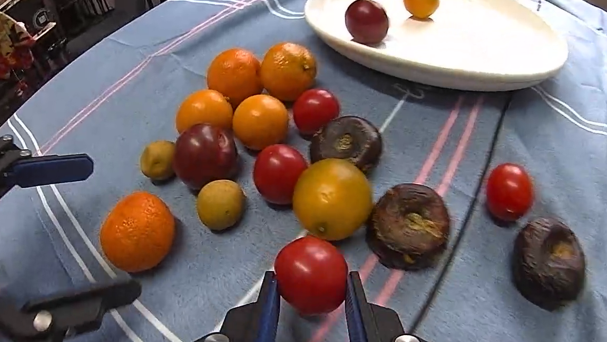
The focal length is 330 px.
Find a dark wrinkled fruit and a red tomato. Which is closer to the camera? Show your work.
Dark wrinkled fruit: at (409, 227), depth ≈ 14.3 cm
Red tomato: at (312, 269), depth ≈ 11.1 cm
Comparison: 11.1 < 14.3
Answer: red tomato
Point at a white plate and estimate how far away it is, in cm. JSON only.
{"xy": [482, 41], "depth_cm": 25.8}
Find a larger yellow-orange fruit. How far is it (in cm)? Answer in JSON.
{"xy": [139, 229], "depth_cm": 14.1}
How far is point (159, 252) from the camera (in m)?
0.149
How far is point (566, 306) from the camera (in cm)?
12.2
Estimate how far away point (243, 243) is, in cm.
16.5
